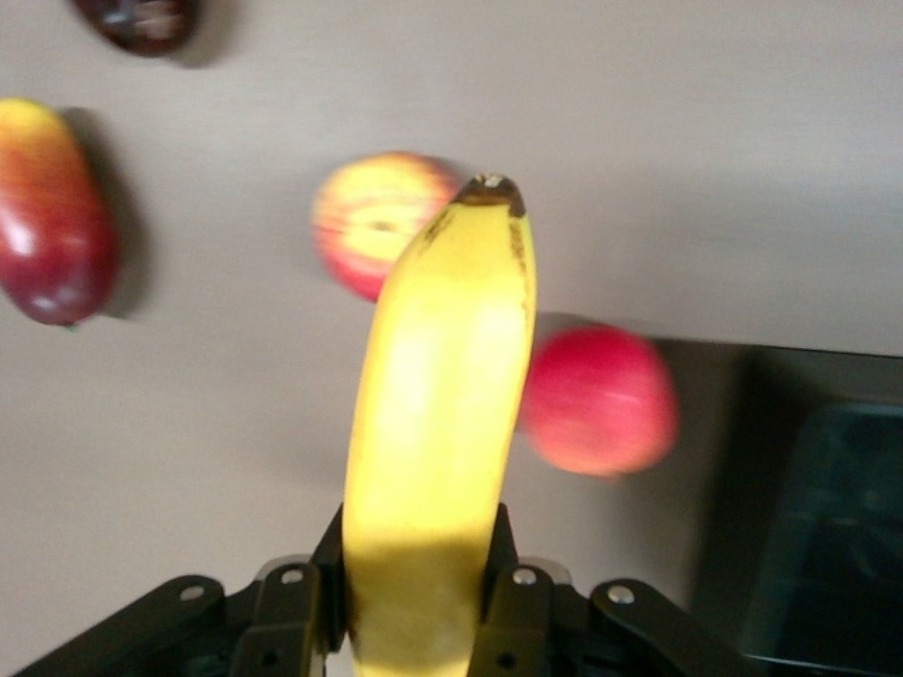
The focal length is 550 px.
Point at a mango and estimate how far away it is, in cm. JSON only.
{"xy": [55, 212], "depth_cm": 28.4}
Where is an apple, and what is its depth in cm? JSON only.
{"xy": [378, 222], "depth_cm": 24.9}
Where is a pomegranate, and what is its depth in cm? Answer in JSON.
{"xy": [600, 401], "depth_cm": 25.8}
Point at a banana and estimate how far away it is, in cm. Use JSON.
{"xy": [438, 452], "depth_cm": 11.7}
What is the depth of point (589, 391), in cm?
25.9
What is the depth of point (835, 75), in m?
0.27
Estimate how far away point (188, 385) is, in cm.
36.0
